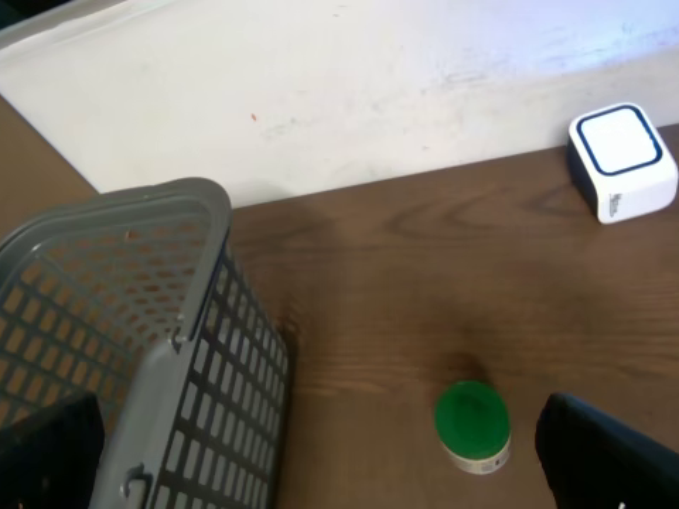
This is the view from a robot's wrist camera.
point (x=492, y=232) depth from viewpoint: 0.624 m.
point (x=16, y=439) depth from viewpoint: 0.070 m.
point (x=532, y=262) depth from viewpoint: 0.582 m.
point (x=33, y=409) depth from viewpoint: 0.476 m.
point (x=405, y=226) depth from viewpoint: 0.676 m.
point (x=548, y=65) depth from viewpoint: 0.582 m.
